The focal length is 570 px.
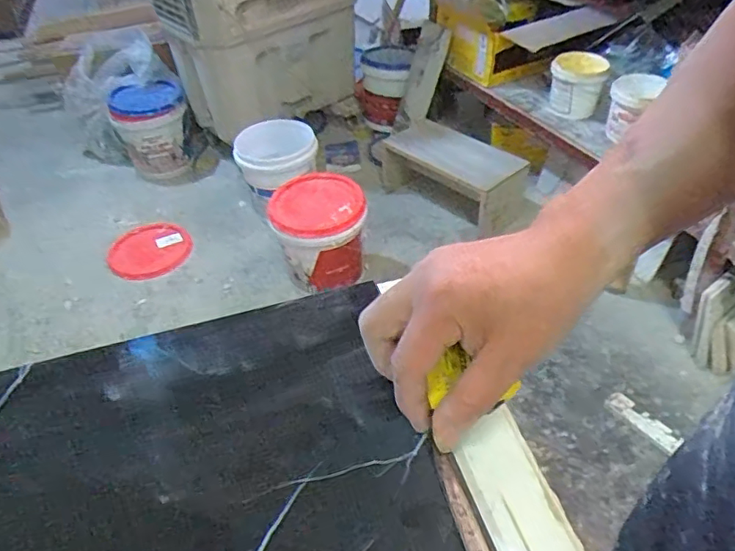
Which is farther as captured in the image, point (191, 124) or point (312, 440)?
point (191, 124)

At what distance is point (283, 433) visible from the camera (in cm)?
33.5

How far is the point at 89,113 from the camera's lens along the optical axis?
2.291 metres

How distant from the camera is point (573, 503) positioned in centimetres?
120.6

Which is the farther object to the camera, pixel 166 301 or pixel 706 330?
pixel 166 301

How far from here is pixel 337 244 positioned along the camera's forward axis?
151.0 cm

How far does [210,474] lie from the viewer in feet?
1.047

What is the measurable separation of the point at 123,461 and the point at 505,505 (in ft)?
0.714

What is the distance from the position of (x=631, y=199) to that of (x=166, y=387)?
0.301 meters

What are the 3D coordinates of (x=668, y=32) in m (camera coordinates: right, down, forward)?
(0.918, -0.742, 1.728)

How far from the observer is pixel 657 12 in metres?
1.723

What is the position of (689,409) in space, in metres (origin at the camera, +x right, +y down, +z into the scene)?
(0.770, 0.321, 1.357)

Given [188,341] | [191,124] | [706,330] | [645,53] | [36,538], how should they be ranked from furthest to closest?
[191,124], [645,53], [706,330], [188,341], [36,538]

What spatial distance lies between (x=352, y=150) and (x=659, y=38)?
1.203 metres

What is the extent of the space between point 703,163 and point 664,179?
0.021 meters

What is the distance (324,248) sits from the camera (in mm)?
1525

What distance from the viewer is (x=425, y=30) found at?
213.4cm

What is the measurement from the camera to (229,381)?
1.200 feet

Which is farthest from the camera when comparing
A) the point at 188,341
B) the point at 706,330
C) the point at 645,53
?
the point at 645,53

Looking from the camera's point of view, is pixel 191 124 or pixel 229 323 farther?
pixel 191 124

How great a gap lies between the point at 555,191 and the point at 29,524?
1985mm

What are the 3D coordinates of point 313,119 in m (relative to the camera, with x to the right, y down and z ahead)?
(-0.222, -0.643, 2.337)

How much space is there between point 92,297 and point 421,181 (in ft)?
3.667
